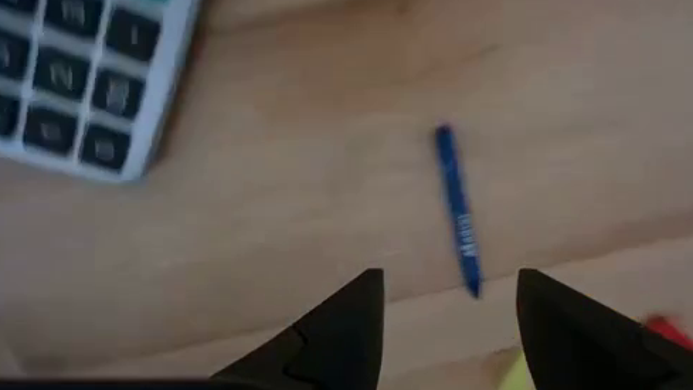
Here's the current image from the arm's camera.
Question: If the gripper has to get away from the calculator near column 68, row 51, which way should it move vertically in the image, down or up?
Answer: Down

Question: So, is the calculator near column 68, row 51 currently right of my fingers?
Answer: No

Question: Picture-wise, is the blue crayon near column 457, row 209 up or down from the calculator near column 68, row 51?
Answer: Down

